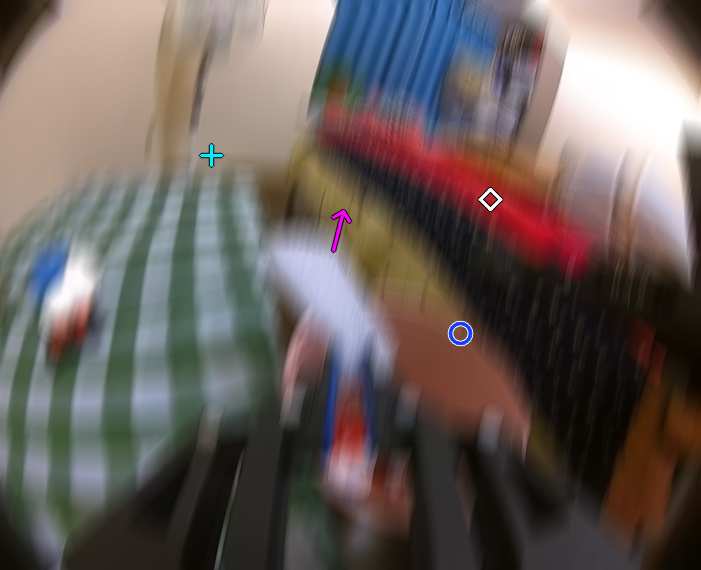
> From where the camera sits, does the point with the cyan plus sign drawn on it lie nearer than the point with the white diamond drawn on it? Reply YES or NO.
NO
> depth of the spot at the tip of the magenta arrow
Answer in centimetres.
63.7
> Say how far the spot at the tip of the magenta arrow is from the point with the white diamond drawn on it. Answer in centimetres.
37.5
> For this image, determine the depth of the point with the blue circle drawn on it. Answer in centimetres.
31.4
